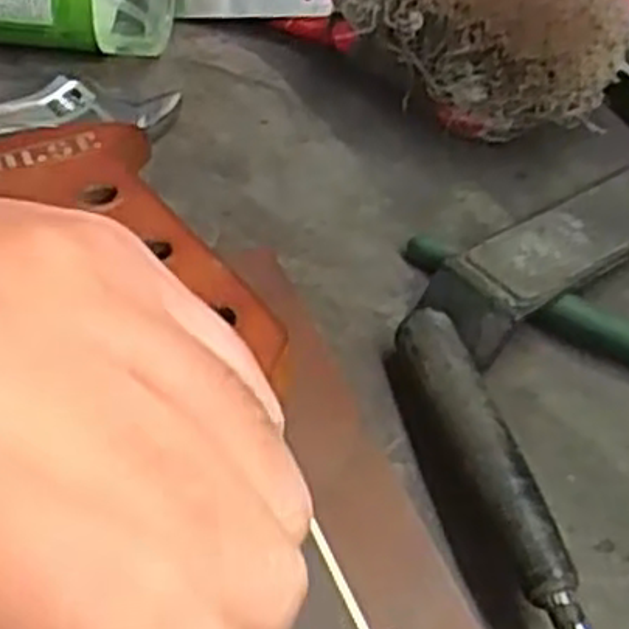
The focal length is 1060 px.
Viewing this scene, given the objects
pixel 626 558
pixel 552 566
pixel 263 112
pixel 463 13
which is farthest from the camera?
pixel 263 112

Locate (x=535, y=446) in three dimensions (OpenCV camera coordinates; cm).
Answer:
(7.7, 4.6, 37.3)

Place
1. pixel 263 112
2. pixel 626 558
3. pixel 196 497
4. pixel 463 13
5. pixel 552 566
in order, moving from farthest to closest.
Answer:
pixel 263 112 → pixel 463 13 → pixel 626 558 → pixel 552 566 → pixel 196 497

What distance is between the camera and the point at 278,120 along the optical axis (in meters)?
0.475

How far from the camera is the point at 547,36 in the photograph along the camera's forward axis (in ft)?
1.363

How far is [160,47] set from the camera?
49.9cm

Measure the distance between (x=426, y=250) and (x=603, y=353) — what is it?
0.254 feet

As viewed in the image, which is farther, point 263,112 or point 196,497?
point 263,112

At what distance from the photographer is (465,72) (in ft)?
1.398

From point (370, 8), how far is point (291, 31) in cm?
8.1

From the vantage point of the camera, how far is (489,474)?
1.083 ft

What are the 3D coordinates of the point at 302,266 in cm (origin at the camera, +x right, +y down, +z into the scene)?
(-0.5, -1.9, 41.8)

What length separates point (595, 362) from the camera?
0.395 m

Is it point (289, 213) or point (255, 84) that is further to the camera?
point (255, 84)

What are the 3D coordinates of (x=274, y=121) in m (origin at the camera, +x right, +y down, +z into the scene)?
(-0.018, -0.087, 0.474)

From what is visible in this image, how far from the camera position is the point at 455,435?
34.1cm

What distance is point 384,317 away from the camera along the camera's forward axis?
40.4cm

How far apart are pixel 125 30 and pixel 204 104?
0.166 feet

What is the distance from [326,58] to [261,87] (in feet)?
0.110

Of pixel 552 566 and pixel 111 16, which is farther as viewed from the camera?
pixel 111 16

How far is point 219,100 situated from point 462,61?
0.118 meters

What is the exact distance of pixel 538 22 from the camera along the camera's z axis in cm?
41.8

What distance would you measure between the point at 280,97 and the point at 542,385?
190mm
